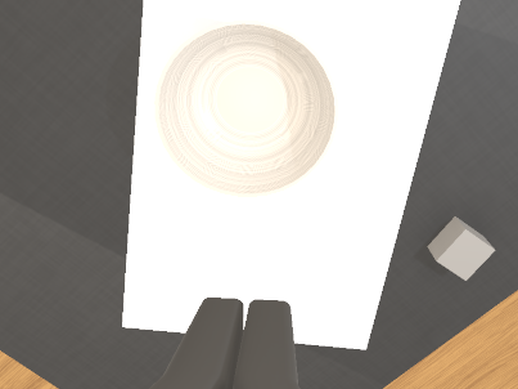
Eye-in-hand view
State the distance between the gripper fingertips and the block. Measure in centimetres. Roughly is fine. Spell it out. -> Thirty-nine centimetres.
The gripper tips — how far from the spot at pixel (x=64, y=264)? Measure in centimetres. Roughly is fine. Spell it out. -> Forty-two centimetres.
